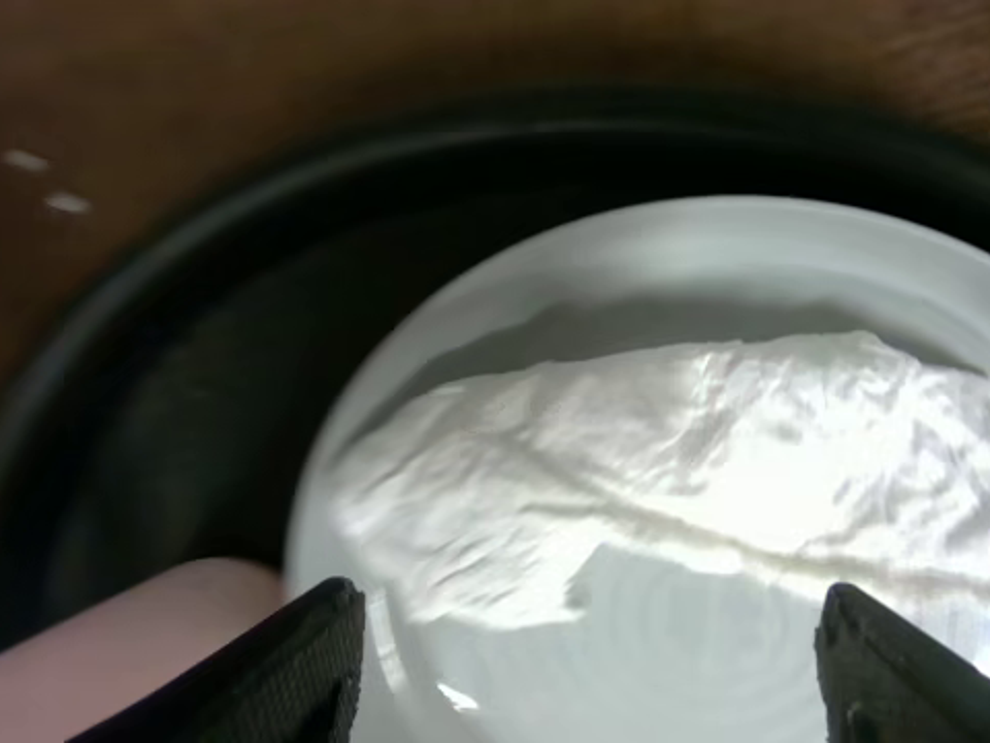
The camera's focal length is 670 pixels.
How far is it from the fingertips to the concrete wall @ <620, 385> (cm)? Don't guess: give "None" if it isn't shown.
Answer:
None
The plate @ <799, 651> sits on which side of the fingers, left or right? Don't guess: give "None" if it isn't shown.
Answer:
right
